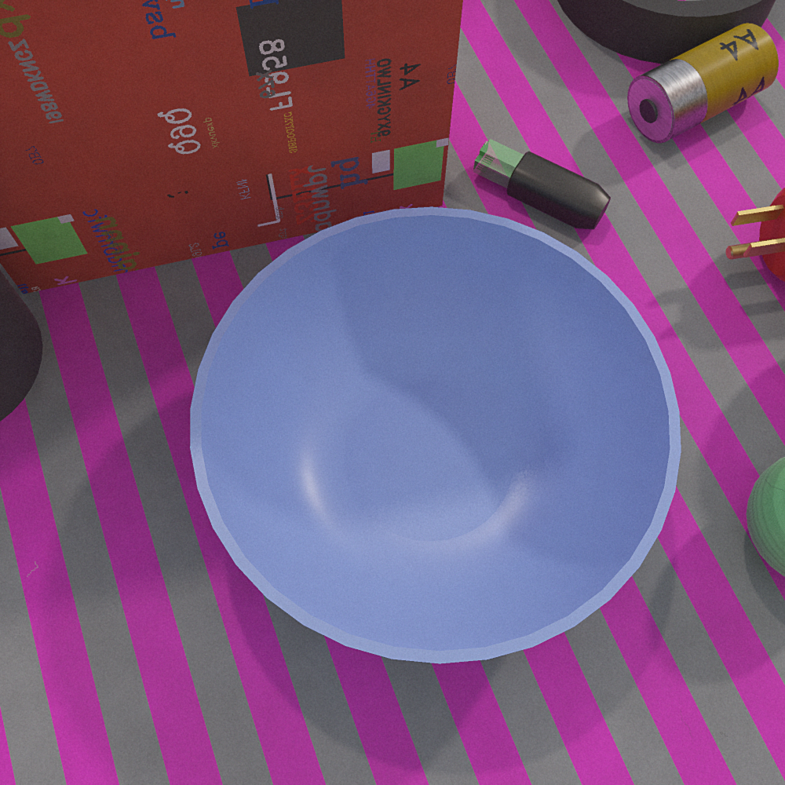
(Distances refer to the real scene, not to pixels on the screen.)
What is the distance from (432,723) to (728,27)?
0.909ft

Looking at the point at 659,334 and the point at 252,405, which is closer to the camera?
the point at 252,405

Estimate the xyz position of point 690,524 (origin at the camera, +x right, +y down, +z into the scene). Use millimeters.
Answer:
(93, 41, 275)

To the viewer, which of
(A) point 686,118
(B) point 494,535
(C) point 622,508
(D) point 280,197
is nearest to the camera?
(C) point 622,508

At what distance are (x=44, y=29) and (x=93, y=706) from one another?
7.17 inches

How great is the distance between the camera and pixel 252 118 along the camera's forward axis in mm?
257

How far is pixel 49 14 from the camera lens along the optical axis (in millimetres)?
209

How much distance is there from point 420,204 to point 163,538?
0.147 m

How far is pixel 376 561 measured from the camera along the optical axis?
0.866 feet

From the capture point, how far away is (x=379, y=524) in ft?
0.887

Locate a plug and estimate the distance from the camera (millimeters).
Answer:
(543, 184), 311 millimeters

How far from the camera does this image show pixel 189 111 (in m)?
0.249

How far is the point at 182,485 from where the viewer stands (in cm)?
27.9

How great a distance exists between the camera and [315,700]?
253 millimetres

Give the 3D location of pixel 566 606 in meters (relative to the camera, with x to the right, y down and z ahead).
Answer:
(0.045, 0.056, 0.229)

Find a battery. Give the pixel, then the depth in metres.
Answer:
[702,82], 0.317 metres

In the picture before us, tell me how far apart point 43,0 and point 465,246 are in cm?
13.5

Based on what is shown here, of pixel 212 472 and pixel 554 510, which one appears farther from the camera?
pixel 554 510

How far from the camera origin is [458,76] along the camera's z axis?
349mm
